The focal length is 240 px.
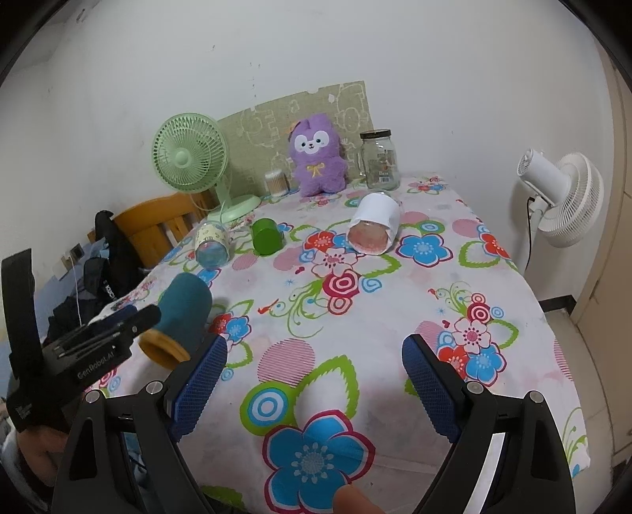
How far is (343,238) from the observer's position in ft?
1.28

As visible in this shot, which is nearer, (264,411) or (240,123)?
(264,411)

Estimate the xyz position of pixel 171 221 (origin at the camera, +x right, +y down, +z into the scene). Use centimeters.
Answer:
(-55.2, -19.1, 81.4)

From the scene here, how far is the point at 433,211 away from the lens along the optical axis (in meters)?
0.40

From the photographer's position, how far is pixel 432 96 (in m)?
0.47

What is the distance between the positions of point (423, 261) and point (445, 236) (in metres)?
0.07

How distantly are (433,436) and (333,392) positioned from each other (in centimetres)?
9.2

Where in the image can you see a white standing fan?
(561, 198)

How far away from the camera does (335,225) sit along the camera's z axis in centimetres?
43.7

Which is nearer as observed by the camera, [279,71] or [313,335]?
[313,335]

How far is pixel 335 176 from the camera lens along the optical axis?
57.2 centimetres

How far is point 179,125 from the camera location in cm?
44.2

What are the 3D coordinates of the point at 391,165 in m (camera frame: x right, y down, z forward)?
(0.173, -0.236, 0.492)

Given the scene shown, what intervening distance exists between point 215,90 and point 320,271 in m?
0.66

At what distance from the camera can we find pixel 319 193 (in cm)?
61.4

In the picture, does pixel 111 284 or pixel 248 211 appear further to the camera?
pixel 111 284

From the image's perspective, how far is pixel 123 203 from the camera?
824mm

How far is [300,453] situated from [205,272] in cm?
36.1
